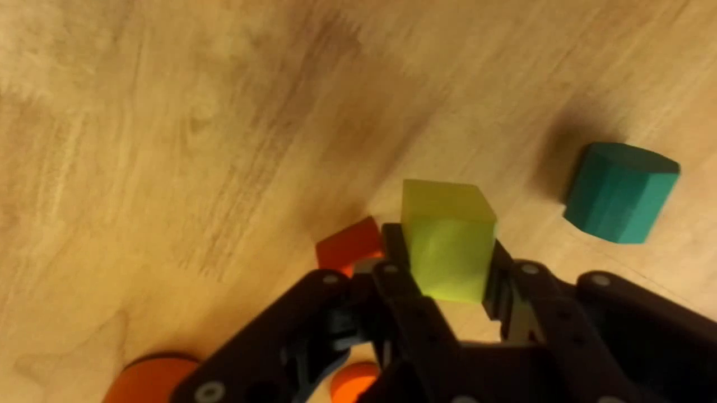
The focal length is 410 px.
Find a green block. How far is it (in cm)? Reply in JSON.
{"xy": [622, 192], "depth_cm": 18.6}
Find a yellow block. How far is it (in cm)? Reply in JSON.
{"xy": [448, 247], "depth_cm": 13.9}
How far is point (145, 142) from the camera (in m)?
0.165
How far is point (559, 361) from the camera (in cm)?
8.1
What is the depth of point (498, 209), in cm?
21.6
